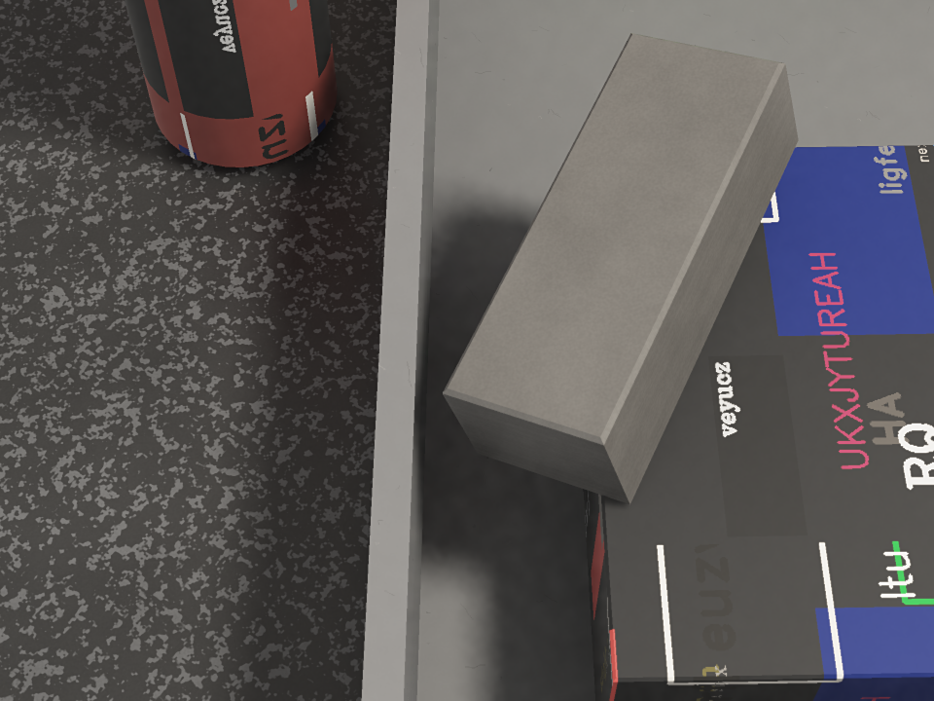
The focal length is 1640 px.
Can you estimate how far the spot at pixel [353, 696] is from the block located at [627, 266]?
15 cm.
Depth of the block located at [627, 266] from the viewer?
42 cm.
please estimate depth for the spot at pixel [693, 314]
43 cm.
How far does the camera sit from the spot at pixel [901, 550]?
42 cm.
